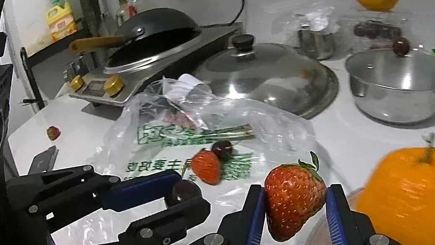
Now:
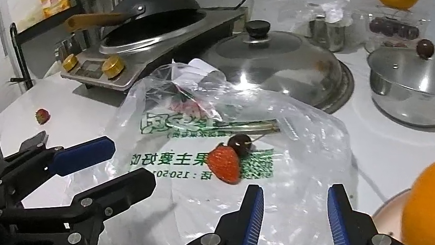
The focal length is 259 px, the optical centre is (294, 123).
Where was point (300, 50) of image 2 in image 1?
[285, 59]
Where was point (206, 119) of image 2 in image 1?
[195, 128]
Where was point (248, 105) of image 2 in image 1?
[227, 113]
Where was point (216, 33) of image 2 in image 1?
[211, 49]
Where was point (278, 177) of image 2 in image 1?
[253, 177]
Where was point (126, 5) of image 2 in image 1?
[127, 27]
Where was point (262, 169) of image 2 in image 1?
[241, 171]
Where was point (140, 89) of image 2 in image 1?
[134, 104]
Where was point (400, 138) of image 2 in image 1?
[379, 137]
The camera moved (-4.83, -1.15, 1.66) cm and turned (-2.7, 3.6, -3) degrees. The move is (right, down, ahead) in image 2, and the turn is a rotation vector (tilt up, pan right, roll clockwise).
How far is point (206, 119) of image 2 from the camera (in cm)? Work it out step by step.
Match in image 1: (195, 128)
Lens distortion: too large to triangulate
Depth by eye: about 33.0 cm
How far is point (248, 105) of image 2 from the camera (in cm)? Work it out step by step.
Match in image 1: (227, 113)
Lens distortion: small
Corrected for the turn = (227, 113) rotated by (2.7, -3.6, 3) degrees = (210, 96)
Shift in x = 210 - 248 = -38 px
Pixels from centre = 210 - 294 = -84 px
Depth = (focal length * move right - pixels from centre * move ahead) / shift = (259 * (-4.83) - (-84) * 1.66) / (-38) = (-1250.97 - (-139.44)) / (-38) = -1111.53 / (-38) = 29.3 cm
